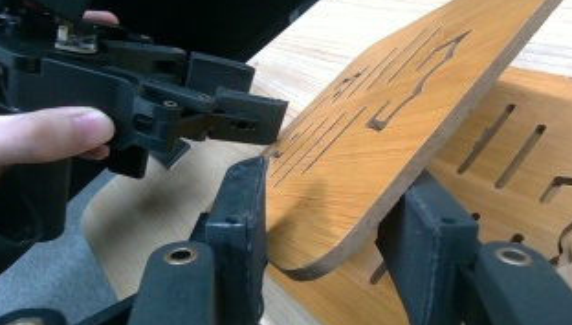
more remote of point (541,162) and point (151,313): Point (541,162)
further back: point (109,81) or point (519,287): Point (109,81)
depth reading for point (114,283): 20.4 cm
